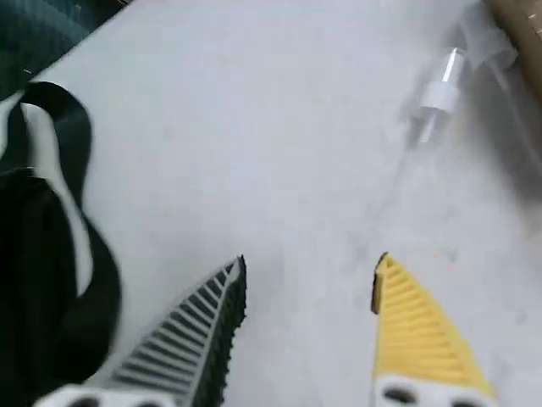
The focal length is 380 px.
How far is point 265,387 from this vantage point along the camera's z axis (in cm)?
26.8

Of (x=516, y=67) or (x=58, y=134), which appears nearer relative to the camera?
(x=516, y=67)

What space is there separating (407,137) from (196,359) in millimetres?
225

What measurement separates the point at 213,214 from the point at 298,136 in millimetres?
96

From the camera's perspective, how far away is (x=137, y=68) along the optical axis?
16.21 inches

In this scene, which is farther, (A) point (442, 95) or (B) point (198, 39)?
(B) point (198, 39)

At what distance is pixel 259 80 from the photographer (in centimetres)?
33.5

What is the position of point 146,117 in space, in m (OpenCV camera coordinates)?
(-0.126, -0.088, 0.386)

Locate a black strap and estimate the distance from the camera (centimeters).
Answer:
(59,213), 37.3 centimeters

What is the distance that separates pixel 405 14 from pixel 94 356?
368mm

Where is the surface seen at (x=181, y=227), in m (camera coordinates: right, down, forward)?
(-0.079, 0.020, 0.334)

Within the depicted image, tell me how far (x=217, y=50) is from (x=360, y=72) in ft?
0.484

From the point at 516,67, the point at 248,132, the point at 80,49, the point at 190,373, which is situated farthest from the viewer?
the point at 80,49

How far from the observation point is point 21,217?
35.9 centimetres

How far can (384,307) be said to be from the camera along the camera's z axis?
0.107 metres

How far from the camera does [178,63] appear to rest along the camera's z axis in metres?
0.385

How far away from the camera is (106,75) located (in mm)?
433

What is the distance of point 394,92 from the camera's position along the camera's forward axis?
0.910 feet
